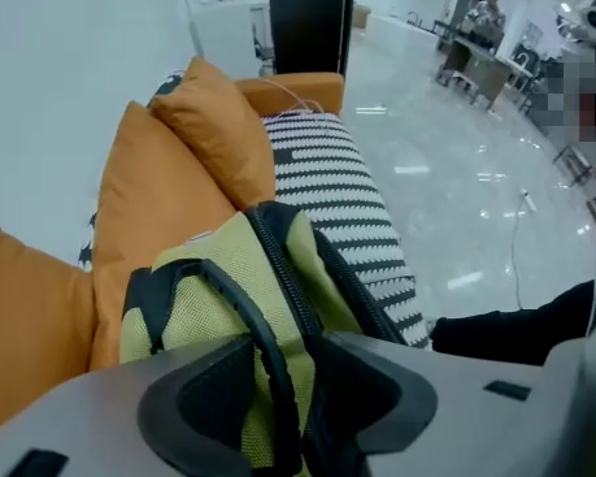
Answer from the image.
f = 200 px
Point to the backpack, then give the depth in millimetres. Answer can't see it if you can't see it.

(207, 282), 104 mm

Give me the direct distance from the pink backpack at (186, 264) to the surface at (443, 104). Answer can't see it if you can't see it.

can't see it

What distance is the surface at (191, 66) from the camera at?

417 mm

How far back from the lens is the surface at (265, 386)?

100 mm

